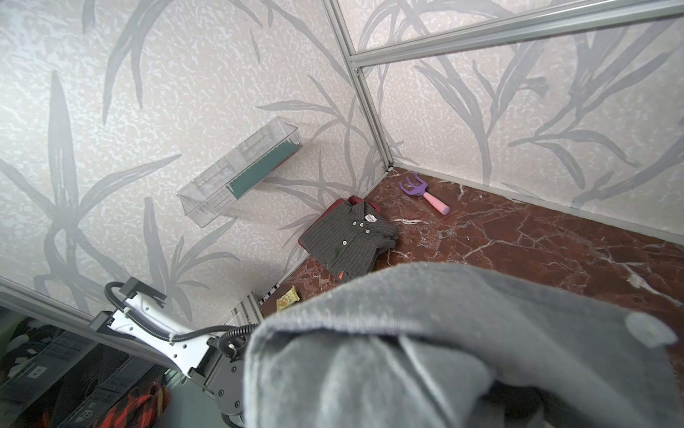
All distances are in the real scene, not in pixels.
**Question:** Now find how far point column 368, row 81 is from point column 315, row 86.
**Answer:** 18.7 cm

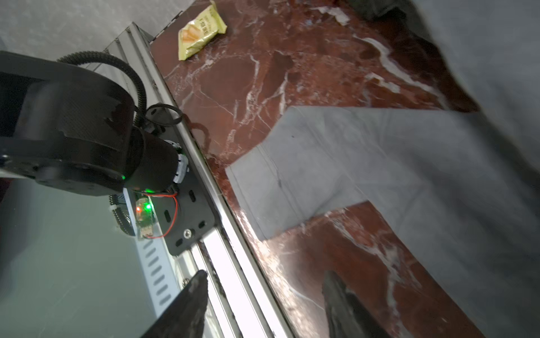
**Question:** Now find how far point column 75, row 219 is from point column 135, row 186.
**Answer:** 19.2 cm

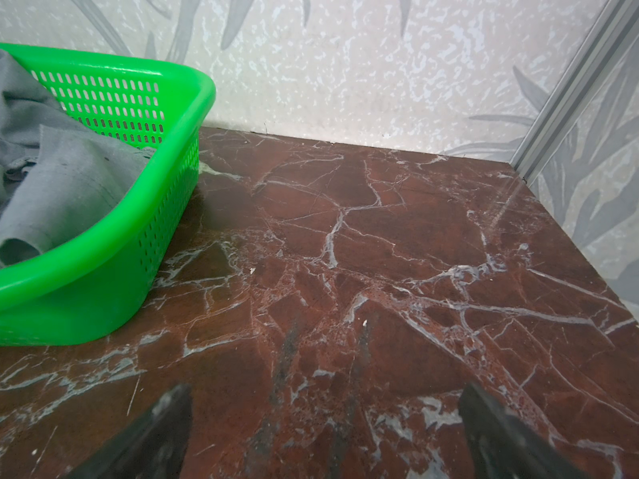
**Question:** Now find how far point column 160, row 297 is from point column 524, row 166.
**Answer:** 52.7 cm

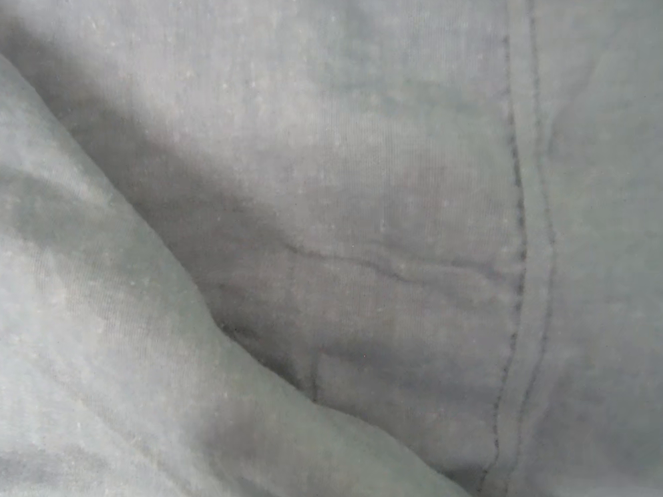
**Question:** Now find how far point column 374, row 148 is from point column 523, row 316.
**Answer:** 5.7 cm

